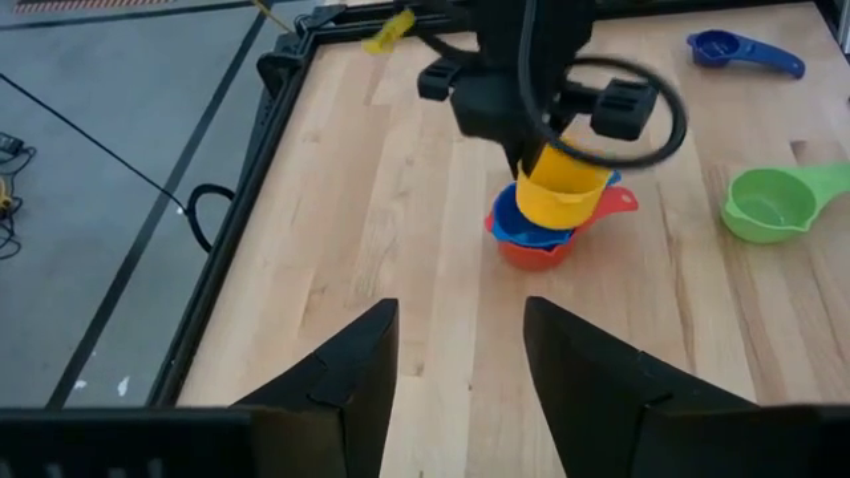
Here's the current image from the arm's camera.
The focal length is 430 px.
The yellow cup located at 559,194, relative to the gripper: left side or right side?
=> That's right.
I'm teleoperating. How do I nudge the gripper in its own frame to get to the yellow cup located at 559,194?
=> It's 0.096 metres right, 0.027 metres down and 0.247 metres forward in the gripper's frame.
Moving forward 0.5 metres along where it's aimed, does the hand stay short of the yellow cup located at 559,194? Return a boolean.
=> False
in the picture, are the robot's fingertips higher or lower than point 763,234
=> In the picture, the robot's fingertips appear lower than point 763,234.
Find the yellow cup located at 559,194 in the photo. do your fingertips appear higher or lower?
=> The fingertips are lower in the photo.
